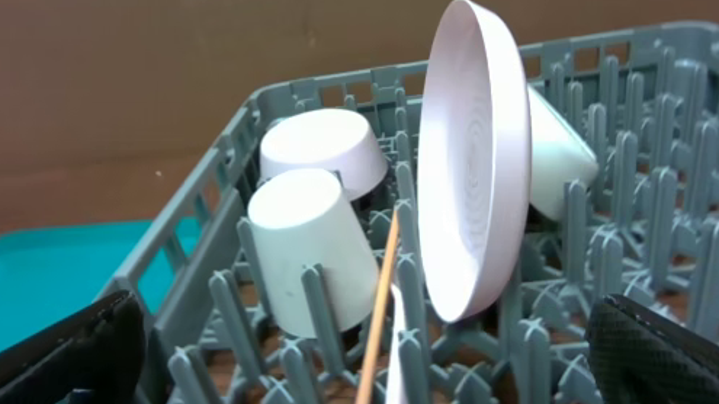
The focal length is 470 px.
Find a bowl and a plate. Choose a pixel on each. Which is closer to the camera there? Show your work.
Bowl: pixel (320, 150), depth ≈ 39.2 cm
Plate: pixel (465, 162), depth ≈ 31.2 cm
Compare the depths: 31.2 < 39.2
Closer: plate
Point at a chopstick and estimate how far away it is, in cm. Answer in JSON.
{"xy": [378, 307], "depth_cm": 29.0}
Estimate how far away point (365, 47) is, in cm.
58.8
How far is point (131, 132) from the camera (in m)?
0.679
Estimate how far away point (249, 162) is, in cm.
46.6
